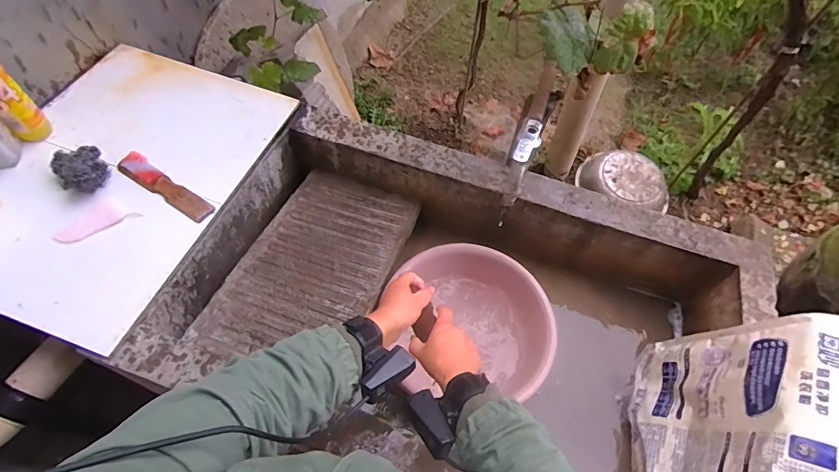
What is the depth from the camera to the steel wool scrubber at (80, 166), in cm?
77.7
